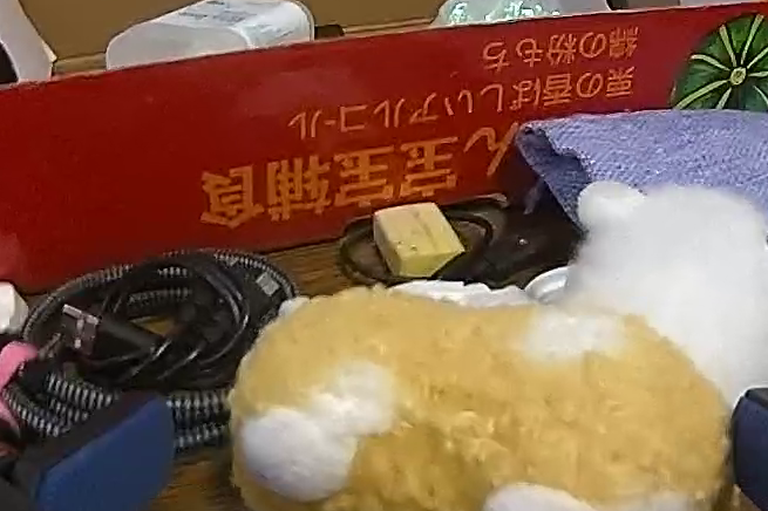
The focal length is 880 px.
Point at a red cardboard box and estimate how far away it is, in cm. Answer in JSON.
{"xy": [59, 165], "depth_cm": 23.9}
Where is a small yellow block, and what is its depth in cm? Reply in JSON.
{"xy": [416, 239], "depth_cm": 27.1}
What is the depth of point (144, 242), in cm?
26.1
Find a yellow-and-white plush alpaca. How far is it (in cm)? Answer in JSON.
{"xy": [534, 457], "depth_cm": 13.0}
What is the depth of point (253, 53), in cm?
24.9
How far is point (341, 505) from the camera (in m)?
0.148
